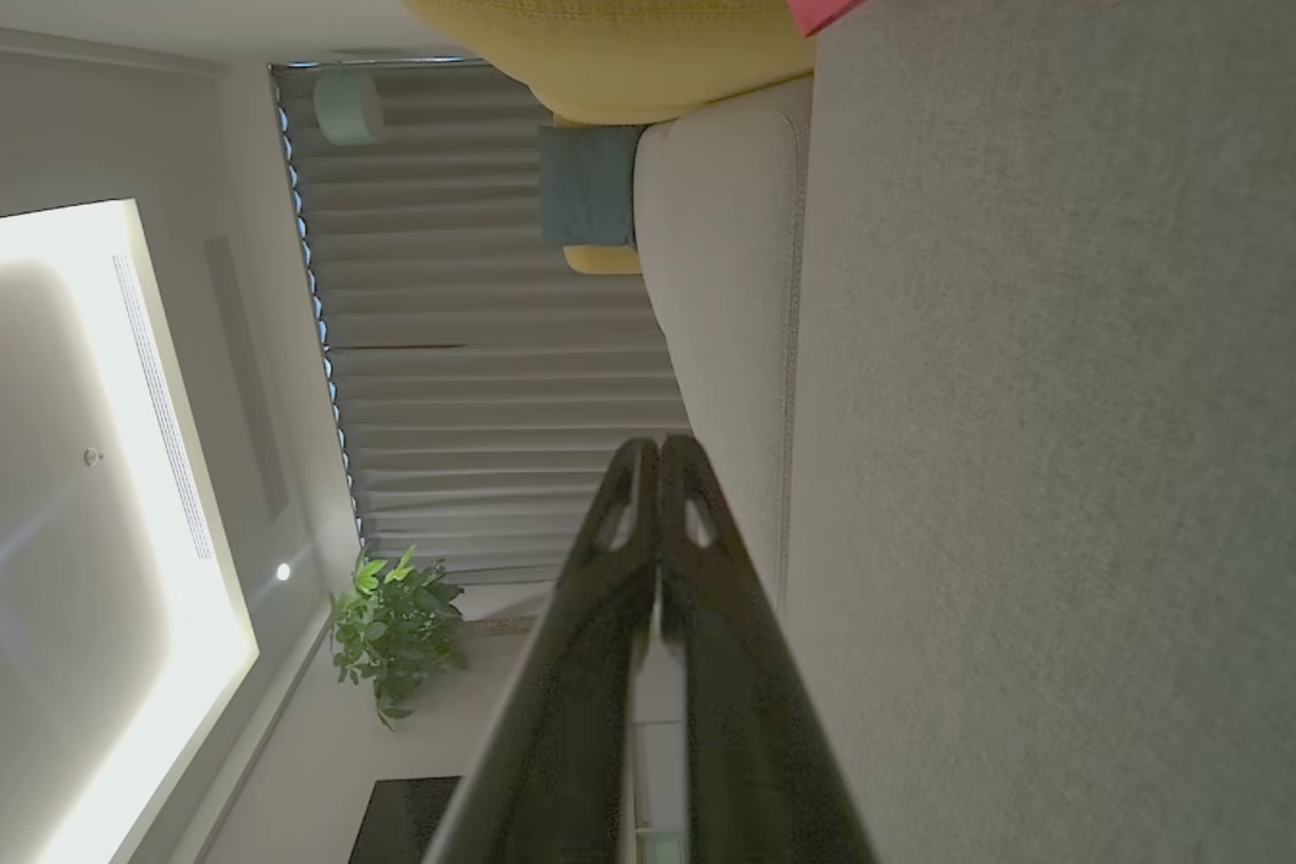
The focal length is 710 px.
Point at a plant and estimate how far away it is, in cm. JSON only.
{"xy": [393, 628], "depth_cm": 349.4}
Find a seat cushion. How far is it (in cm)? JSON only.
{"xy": [739, 278], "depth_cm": 71.3}
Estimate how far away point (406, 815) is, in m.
2.88
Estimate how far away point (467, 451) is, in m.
4.17
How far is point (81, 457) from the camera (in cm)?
264.3
